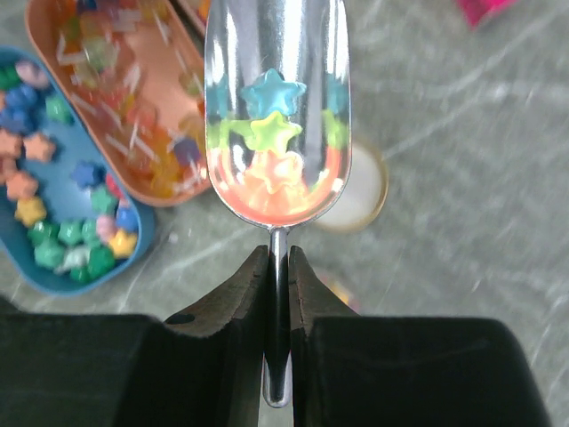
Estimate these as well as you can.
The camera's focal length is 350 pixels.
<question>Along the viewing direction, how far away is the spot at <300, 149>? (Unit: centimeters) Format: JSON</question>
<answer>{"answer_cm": 13.1}</answer>
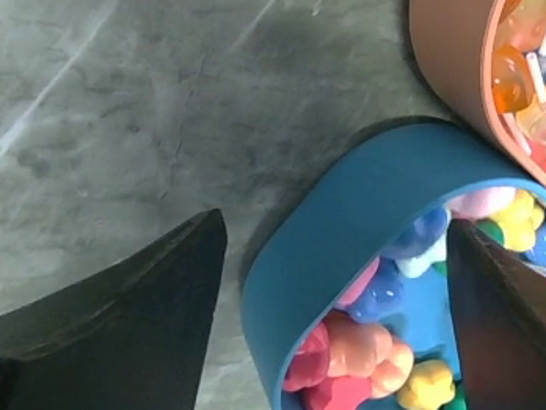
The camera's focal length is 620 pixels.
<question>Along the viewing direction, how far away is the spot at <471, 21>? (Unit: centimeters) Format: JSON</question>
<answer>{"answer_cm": 13.1}</answer>
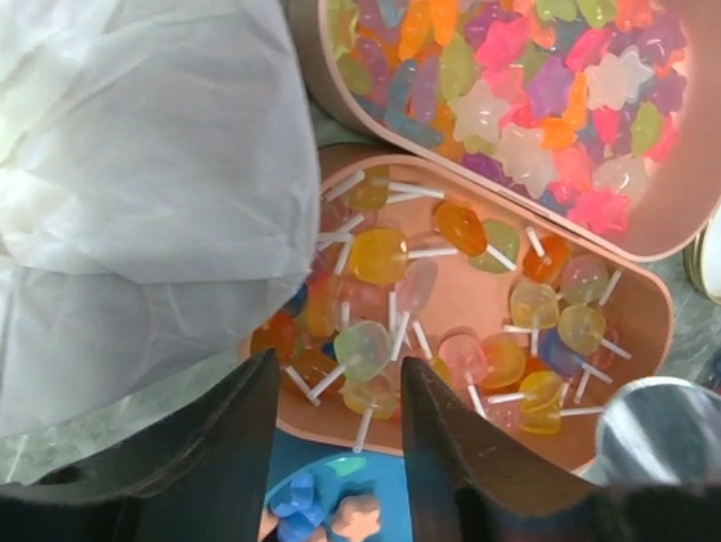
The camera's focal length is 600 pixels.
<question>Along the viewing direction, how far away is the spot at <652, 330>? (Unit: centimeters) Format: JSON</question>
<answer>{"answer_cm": 26.6}</answer>
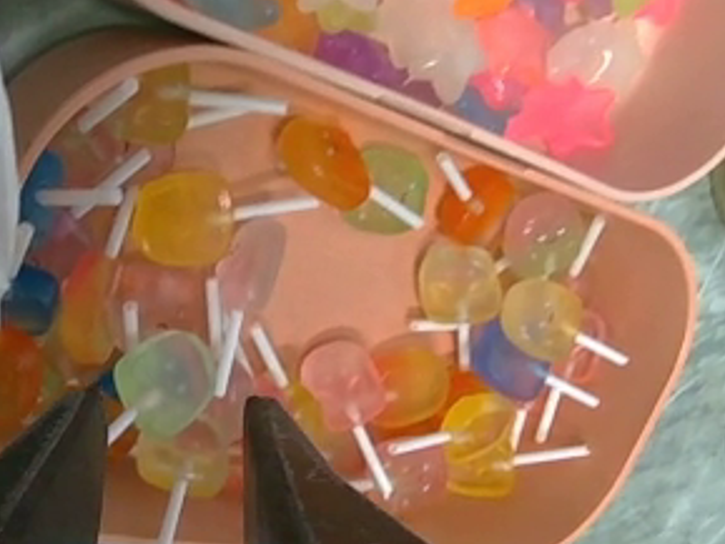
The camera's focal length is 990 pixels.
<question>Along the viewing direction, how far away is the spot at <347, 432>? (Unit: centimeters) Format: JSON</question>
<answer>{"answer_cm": 25.0}</answer>
